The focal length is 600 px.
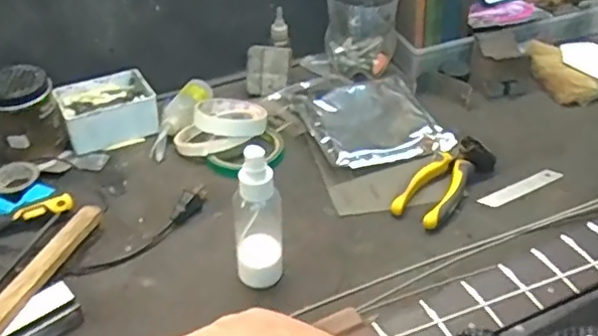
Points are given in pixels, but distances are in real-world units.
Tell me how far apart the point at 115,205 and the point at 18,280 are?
0.428ft

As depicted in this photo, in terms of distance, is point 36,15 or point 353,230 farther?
point 36,15

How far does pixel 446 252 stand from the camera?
56.1 centimetres

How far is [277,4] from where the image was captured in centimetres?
75.6

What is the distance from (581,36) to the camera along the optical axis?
884mm

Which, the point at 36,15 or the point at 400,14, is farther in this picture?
the point at 400,14

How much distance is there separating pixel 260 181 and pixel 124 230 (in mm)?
190

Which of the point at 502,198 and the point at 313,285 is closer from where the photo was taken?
the point at 313,285

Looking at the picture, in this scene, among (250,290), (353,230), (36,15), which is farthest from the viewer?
(36,15)

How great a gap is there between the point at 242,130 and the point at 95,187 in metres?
0.167

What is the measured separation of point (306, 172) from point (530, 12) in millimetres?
405

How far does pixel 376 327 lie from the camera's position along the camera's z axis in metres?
0.418

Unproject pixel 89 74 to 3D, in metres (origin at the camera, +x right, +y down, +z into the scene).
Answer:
(-0.242, -0.107, 0.697)

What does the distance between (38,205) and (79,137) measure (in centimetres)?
11.1

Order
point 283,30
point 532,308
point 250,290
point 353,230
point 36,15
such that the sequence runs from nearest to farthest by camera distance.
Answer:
1. point 532,308
2. point 250,290
3. point 353,230
4. point 36,15
5. point 283,30

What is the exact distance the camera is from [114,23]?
69.2cm

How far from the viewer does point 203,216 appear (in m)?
0.594

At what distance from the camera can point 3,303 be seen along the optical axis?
48.7 cm

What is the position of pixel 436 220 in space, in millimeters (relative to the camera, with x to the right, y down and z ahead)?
(131, 50, 576)

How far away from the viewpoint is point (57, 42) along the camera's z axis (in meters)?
0.668

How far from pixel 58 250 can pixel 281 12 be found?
0.391m

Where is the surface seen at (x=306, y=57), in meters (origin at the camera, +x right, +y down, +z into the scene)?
(0.010, -0.151, 0.829)

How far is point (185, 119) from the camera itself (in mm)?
703
